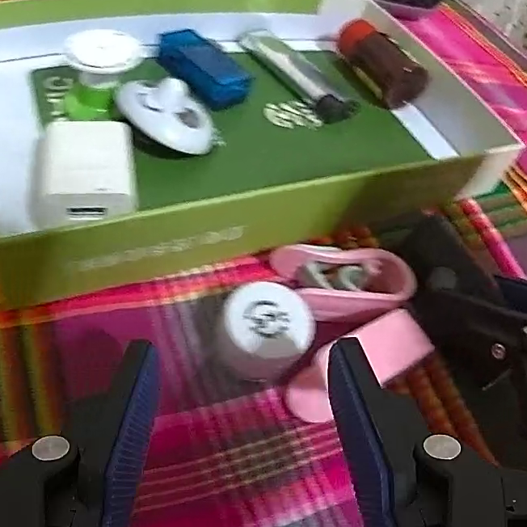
Reading the picture downward from its upper edge, which comes last, the charger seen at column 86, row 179 or the white cap seen at column 265, row 329?
Answer: the white cap
Swiping on a touchscreen showing this image from the brown bottle seen at column 391, row 73 straight over to the charger, would the swipe go left or right?
Answer: left
If tape were laid horizontally from the left edge of the picture, which would it reach only using more tape, the brown bottle seen at column 391, row 73 or the charger?
Answer: the brown bottle
If I tell someone to run a cable straight from the camera to one object, which needs less cable, the brown bottle seen at column 391, row 73 or the charger?
Answer: the charger
Would an on-camera flash light the charger more strongly than the brown bottle seen at column 391, row 73?
Answer: yes
